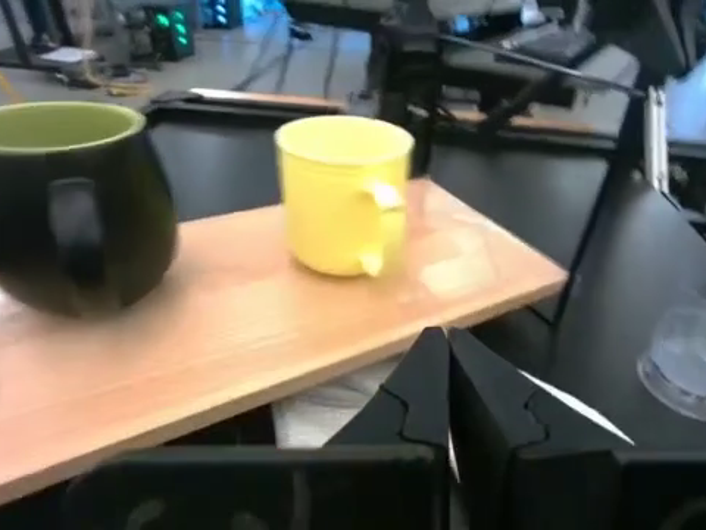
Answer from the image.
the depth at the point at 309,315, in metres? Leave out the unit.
0.307
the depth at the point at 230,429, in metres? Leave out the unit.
0.285
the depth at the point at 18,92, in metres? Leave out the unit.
3.503
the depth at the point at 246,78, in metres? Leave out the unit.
3.686
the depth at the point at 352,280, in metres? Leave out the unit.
0.338
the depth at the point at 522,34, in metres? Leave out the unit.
1.043
